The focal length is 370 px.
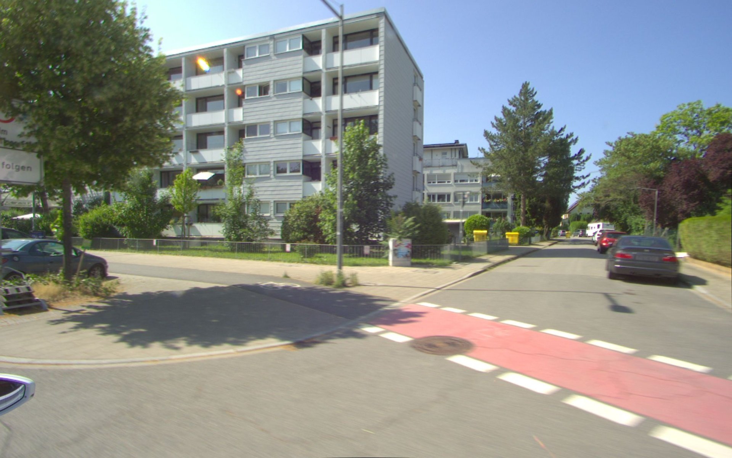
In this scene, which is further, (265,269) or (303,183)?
(303,183)

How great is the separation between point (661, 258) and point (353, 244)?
1170 cm

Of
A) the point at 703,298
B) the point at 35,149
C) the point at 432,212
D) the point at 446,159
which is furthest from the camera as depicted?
the point at 446,159

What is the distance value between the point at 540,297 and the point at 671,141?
120ft

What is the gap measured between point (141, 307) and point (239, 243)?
15.4m

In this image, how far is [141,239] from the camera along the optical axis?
2376 centimetres

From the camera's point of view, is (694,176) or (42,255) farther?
(694,176)

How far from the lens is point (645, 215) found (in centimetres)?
3221

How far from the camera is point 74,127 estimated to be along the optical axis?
7396 millimetres

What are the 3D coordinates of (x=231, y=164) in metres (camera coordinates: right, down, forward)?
(-8.13, -4.13, 22.64)

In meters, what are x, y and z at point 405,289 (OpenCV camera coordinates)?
(0.97, 1.29, 9.45)

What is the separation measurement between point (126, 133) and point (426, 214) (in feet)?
39.8

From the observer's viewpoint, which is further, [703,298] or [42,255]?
[42,255]

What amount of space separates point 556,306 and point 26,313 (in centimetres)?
963

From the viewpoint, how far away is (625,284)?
35.1 ft

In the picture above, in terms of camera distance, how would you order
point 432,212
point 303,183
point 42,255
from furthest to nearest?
point 303,183 > point 432,212 > point 42,255

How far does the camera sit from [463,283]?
35.2 feet

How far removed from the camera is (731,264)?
12.1 metres

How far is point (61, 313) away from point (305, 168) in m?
20.1

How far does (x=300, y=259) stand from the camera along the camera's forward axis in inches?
627

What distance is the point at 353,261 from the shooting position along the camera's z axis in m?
14.7

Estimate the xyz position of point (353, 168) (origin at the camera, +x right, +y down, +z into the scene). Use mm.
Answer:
(-589, -3004, 17400)

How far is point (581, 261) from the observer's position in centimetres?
1803
